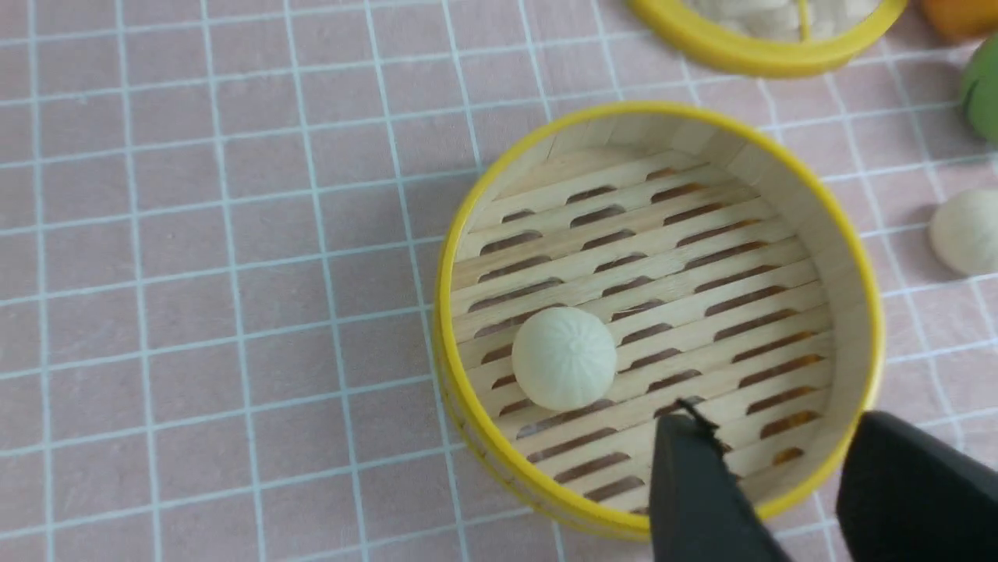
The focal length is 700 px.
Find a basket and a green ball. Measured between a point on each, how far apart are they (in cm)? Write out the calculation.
Basket: at (649, 219), depth: about 37.3 cm
Green ball: at (978, 94), depth: about 42.7 cm
Offset across the image: about 22.5 cm
Depth offset = 42.7 - 37.3 = 5.4 cm
Total distance = sqrt(offset across the image^2 + depth offset^2) = sqrt(22.5^2 + 5.4^2) = 23.1 cm
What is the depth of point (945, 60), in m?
0.472
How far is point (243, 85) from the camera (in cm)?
39.5
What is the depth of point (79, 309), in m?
0.355
